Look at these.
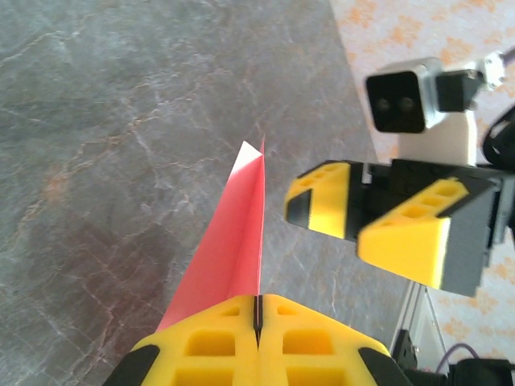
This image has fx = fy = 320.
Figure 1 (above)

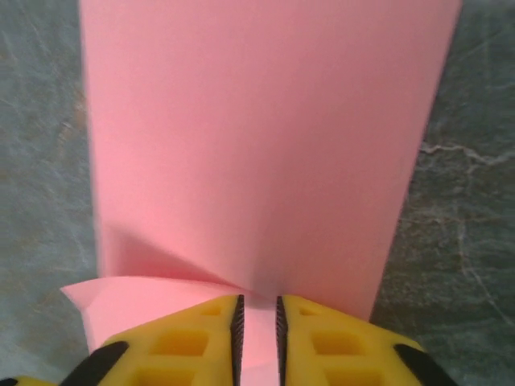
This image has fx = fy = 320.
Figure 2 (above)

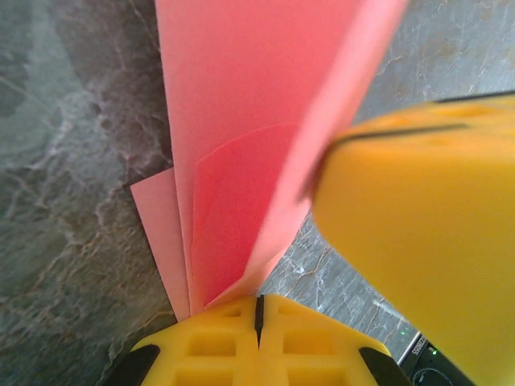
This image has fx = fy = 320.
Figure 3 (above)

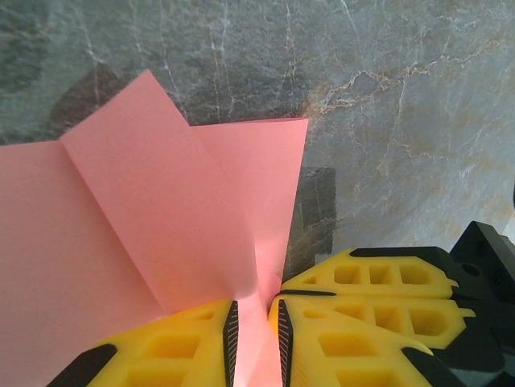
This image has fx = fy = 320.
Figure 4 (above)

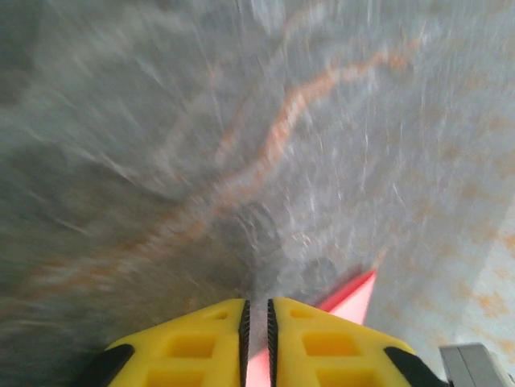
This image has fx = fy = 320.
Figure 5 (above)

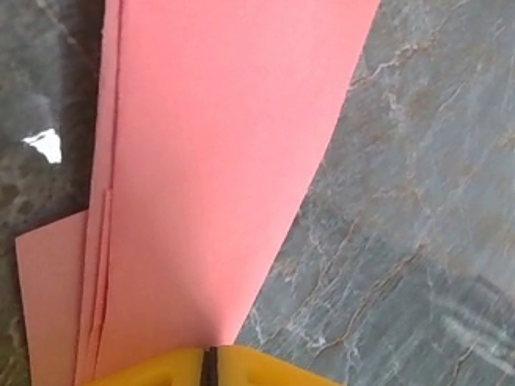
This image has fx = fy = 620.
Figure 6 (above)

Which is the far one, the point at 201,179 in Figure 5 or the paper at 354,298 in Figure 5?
The paper at 354,298 in Figure 5 is the more distant one.
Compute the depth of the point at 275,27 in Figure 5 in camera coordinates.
Estimated at 6.8 cm.
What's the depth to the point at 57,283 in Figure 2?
It's 16.3 cm away.
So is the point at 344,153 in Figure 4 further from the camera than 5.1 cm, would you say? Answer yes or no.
yes
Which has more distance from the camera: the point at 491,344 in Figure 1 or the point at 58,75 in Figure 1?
The point at 491,344 in Figure 1 is deeper.
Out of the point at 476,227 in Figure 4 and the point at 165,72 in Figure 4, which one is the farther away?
The point at 476,227 in Figure 4 is further away.
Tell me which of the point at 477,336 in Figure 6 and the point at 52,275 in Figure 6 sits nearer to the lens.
The point at 52,275 in Figure 6 is closer to the camera.
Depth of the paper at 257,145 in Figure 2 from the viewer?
Close to 8.2 cm.
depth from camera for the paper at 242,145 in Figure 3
Looks like 6.4 cm.
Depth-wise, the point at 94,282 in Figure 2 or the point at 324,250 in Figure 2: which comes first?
Should be the point at 324,250 in Figure 2.
